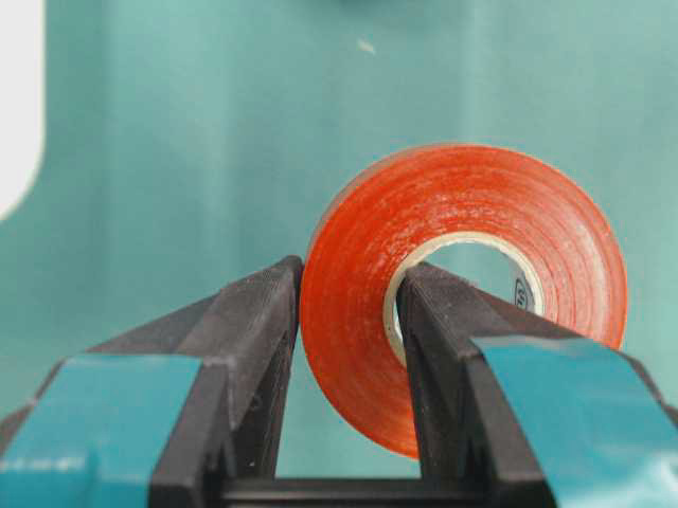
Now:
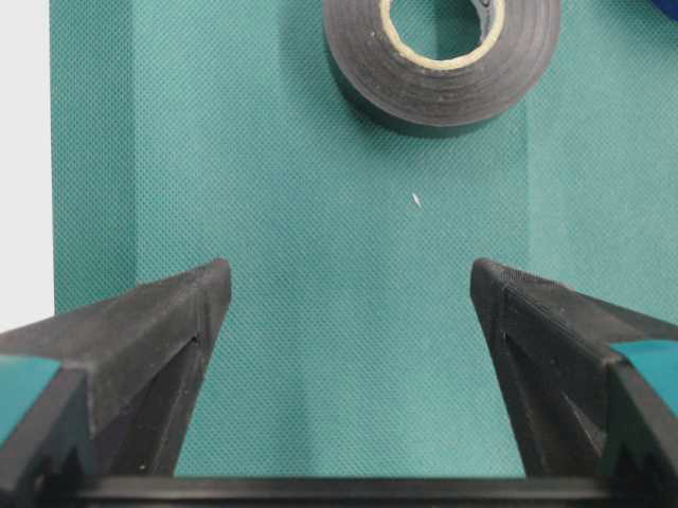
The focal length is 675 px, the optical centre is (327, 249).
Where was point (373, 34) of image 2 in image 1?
out of view
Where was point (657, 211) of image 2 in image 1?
[575, 88]
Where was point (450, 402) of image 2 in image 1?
hidden
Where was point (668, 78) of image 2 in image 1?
out of view
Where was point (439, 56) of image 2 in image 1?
out of view
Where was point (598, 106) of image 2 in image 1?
out of view
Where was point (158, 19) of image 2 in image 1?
out of view
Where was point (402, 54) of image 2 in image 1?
out of view
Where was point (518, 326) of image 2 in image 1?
on the gripper
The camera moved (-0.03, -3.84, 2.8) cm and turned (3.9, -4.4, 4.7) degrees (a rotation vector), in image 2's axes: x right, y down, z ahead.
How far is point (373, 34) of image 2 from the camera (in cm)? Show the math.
Match in image 1: out of view, so can't triangulate
Depth by eye ≈ 19.8 cm
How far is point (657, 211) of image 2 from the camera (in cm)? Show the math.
Match in image 1: (575, 88)
Lens distortion: small
With the camera's turn undone = (575, 88) rotated by (-3.9, 4.4, -4.7) degrees = (619, 110)
Parallax in y = 110 - 211 = -101 px
Pixels from centre = 110 - 249 = -139 px
Depth = (focal length * move down - pixels from centre * move ahead) / parallax = (675 * (-3.84) - (-139) * 2.8) / (-101) = (-2592 - (-389.2)) / (-101) = -2202.8 / (-101) = 21.8 cm
